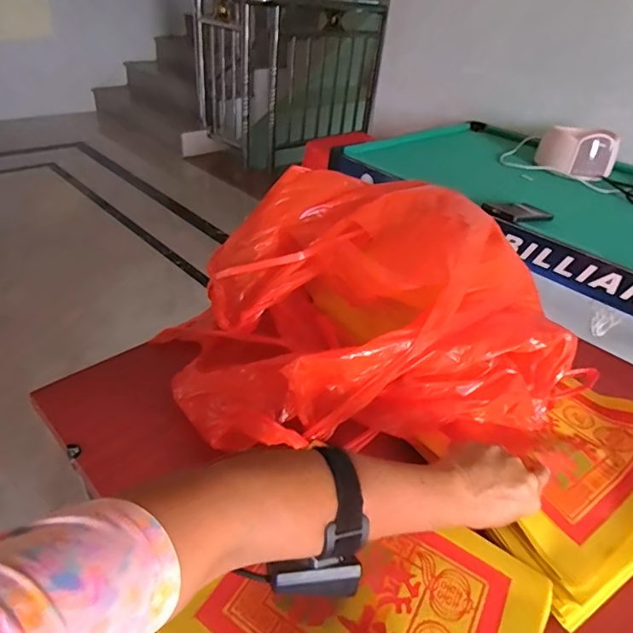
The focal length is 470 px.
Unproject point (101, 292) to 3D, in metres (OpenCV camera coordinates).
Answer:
(-0.725, -0.082, 1.598)

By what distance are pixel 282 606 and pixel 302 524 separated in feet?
0.43

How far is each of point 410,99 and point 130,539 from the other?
1667 millimetres

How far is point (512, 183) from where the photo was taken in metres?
1.11

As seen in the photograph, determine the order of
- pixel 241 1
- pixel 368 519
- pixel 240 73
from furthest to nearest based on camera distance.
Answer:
1. pixel 240 73
2. pixel 241 1
3. pixel 368 519

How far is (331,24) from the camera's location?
242.8cm

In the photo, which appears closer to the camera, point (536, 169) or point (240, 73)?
point (536, 169)

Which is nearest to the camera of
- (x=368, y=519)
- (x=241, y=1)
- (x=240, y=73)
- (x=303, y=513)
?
(x=303, y=513)

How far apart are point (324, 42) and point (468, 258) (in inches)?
95.72

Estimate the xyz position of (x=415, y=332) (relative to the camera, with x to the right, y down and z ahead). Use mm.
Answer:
(104, 17, 501)

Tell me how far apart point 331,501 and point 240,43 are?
2626 millimetres

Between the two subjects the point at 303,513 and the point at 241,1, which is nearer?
the point at 303,513

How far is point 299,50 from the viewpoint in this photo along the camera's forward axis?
2545 millimetres

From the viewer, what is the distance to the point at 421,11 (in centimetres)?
146.3

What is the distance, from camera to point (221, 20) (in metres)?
2.39

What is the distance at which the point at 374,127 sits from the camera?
169.6 cm

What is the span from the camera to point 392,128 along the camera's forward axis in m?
1.67

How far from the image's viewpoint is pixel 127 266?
1.70 meters

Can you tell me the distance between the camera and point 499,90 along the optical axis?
148.8cm

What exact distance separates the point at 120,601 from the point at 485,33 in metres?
1.66

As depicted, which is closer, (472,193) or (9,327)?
(472,193)

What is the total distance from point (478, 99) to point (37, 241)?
1615 mm

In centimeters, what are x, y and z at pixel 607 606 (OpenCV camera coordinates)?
(26.7, 26.6, 43.3)
